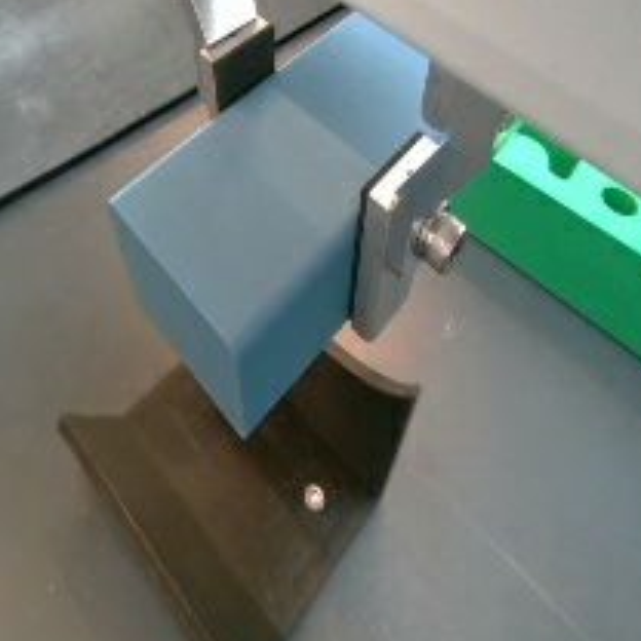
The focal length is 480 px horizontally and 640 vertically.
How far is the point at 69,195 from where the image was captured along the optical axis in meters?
0.336

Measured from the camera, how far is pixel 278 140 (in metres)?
0.128

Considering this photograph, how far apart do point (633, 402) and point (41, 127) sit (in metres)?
0.417

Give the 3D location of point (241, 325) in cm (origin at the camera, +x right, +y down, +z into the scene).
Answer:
(-1.7, 0.1, 10.3)

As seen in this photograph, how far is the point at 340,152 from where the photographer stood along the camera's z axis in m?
0.127

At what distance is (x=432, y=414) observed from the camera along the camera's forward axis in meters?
0.282

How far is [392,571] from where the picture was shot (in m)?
0.234

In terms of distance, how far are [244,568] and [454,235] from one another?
159mm

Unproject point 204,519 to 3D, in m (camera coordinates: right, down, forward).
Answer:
(-0.056, 0.072, 0.228)

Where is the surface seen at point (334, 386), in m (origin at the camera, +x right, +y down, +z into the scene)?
(0.006, 0.024, 0.228)

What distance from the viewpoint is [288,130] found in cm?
13.0

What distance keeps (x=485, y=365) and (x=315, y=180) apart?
0.213 m

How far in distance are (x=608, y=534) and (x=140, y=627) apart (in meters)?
0.235

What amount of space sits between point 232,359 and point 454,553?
18.2 cm

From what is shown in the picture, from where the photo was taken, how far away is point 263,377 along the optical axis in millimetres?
114

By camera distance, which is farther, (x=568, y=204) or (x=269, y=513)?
(x=568, y=204)

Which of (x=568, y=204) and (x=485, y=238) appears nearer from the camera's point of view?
(x=568, y=204)

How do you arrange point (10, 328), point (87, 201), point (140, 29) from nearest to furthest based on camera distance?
point (10, 328) < point (87, 201) < point (140, 29)

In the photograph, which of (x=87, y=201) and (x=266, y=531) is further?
(x=87, y=201)

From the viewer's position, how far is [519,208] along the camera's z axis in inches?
12.93

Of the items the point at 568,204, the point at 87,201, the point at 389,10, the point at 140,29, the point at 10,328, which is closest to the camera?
the point at 389,10

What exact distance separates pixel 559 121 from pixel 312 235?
0.190ft

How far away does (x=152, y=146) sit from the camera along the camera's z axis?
37.5cm
